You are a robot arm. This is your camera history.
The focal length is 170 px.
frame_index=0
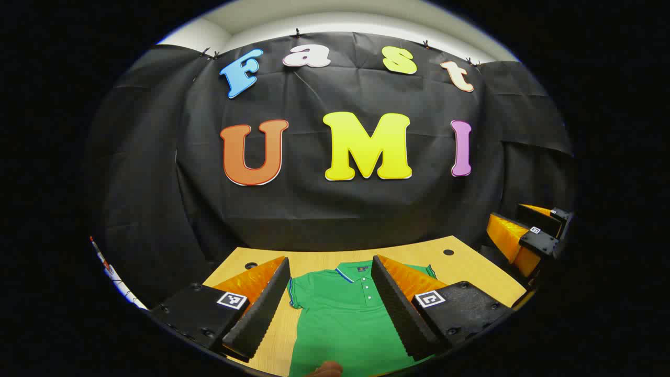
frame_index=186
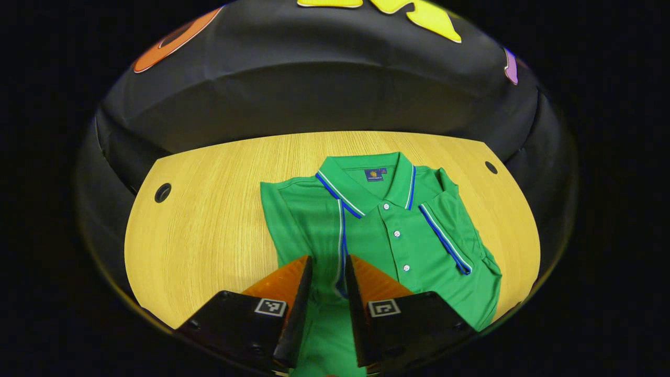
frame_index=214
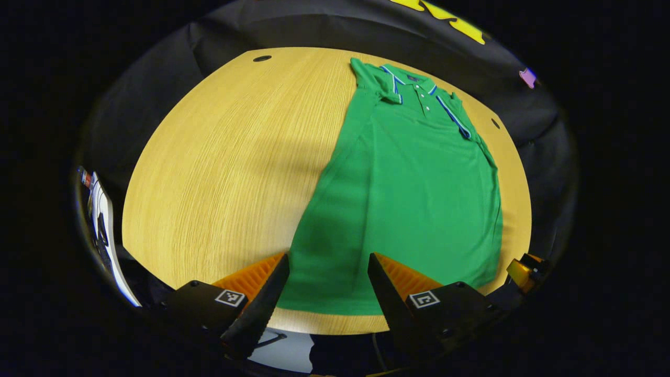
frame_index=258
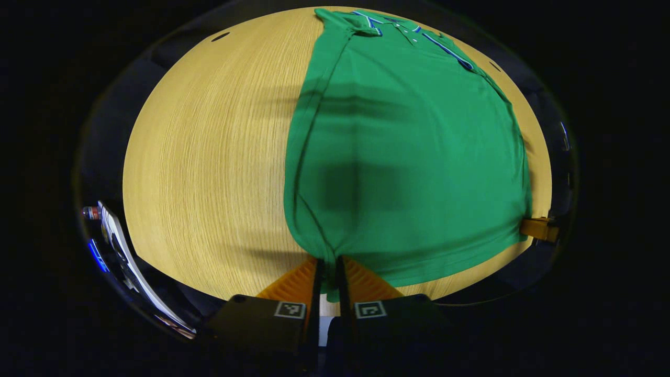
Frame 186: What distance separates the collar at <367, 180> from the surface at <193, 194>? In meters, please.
Somewhere around 0.302 m.
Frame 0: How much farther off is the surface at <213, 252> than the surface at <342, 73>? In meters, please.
It's 0.101 m deeper.
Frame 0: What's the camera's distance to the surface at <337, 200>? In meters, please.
Close to 0.618 m.
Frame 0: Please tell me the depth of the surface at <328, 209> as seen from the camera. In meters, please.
The camera is 0.629 m from the surface at <328, 209>.
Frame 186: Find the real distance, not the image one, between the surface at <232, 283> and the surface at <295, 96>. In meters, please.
About 0.336 m apart.
